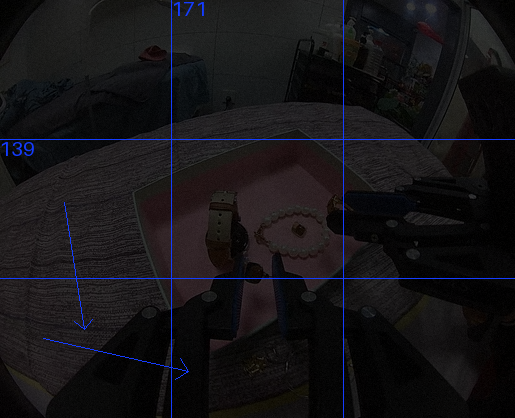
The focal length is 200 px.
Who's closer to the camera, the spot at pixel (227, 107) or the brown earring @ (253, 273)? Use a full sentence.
Comparing how far the spot at pixel (227, 107) and the brown earring @ (253, 273) are from the camera, the nearer is the brown earring @ (253, 273).
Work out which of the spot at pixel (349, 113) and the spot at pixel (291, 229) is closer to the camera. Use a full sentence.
In the depth comparison of the spot at pixel (349, 113) and the spot at pixel (291, 229), the closer one is the spot at pixel (291, 229).
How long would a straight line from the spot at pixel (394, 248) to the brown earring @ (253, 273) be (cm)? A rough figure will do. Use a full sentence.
Between the spot at pixel (394, 248) and the brown earring @ (253, 273), the distance is 8 centimeters.
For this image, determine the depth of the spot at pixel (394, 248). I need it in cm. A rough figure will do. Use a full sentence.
The depth of the spot at pixel (394, 248) is 8 centimeters.
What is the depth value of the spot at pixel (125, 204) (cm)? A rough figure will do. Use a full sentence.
From the lens, the spot at pixel (125, 204) is about 20 centimeters away.
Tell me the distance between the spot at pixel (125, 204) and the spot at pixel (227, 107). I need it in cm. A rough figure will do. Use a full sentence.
A string stretched from the spot at pixel (125, 204) to the spot at pixel (227, 107) would measure 121 centimeters.
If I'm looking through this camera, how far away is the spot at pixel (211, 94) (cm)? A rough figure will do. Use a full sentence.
Measured from the camera, the spot at pixel (211, 94) is 115 centimeters away.
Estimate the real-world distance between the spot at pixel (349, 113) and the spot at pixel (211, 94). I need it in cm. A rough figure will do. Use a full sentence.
Measured in 3D, the distance from the spot at pixel (349, 113) to the spot at pixel (211, 94) is 107 centimeters.
